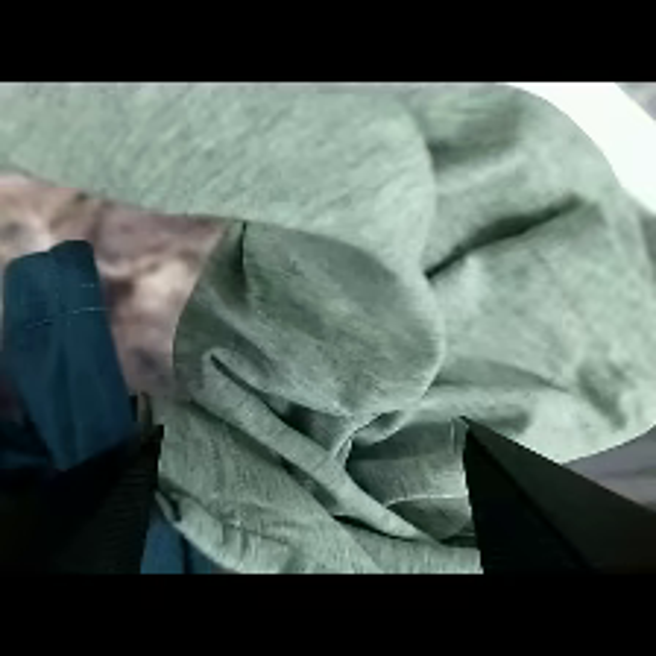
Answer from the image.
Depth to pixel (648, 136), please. 204 mm
